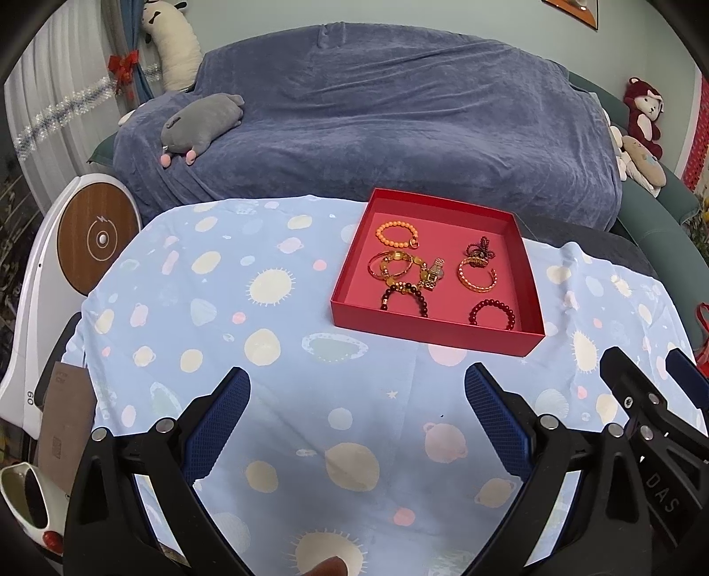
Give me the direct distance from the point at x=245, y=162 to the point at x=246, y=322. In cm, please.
75.4 centimeters.
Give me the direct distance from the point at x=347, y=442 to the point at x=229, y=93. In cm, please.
158.1 centimeters.
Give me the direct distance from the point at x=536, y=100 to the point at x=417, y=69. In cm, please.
62.0 centimeters.
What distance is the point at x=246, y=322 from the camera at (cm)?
32.6 centimeters.
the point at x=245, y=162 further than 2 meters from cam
No.
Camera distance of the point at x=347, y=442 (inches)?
9.2 inches.
